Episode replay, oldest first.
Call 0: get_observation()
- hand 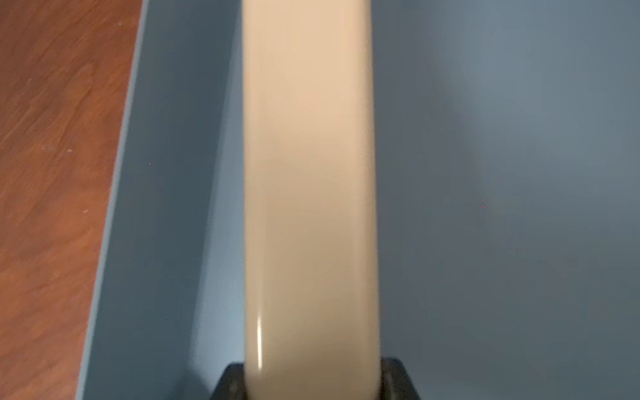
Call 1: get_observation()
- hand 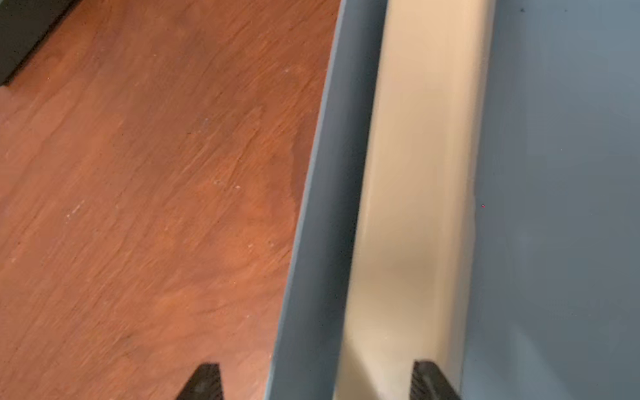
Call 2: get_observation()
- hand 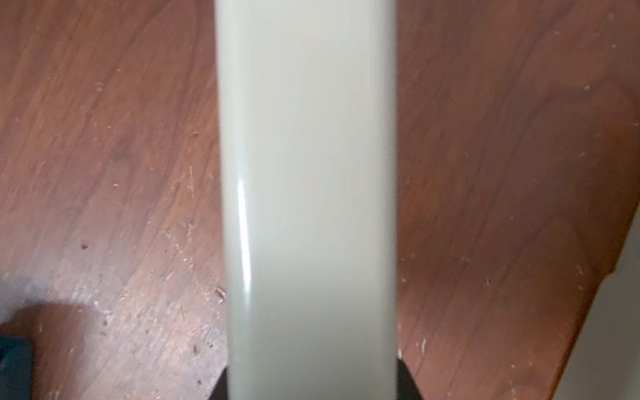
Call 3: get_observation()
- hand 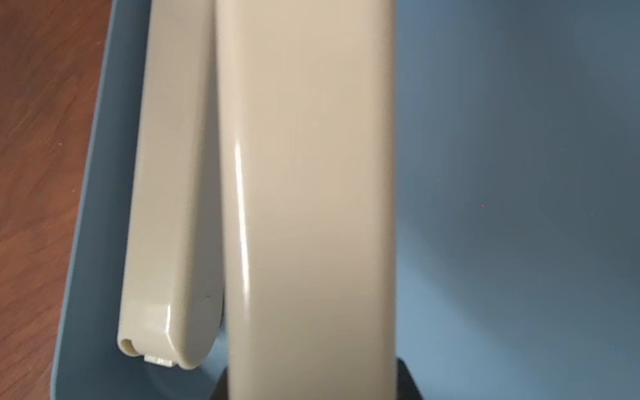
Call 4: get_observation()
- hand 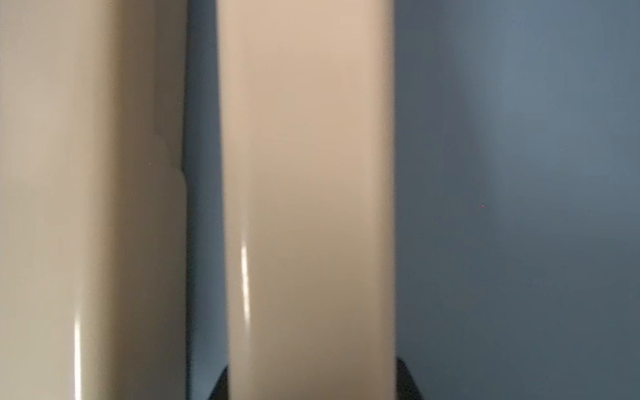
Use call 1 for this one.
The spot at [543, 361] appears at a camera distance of 12.5 centimetres.
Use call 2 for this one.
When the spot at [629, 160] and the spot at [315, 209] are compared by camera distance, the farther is the spot at [629, 160].
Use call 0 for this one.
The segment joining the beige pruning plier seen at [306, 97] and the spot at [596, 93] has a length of 9.2 centimetres.
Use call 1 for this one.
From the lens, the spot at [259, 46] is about 17.8 centimetres away.
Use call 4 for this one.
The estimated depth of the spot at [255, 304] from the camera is 6.8 centimetres.
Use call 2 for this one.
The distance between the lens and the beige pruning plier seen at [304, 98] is 5.9 centimetres.
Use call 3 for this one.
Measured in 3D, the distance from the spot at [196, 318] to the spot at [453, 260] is 9.5 centimetres.
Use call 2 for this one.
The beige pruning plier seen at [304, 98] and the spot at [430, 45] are 10.2 centimetres apart.
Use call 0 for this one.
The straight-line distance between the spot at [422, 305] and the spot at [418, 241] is 1.7 centimetres.
